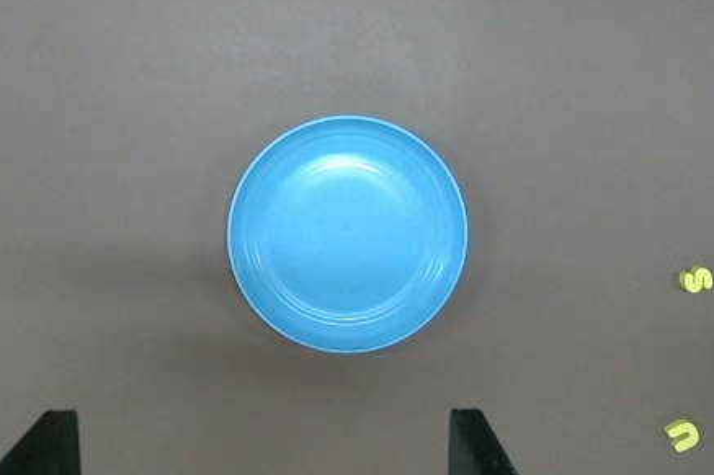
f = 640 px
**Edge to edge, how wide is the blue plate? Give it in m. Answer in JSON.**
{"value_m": 0.197}

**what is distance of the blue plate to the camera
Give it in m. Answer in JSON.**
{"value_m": 0.539}

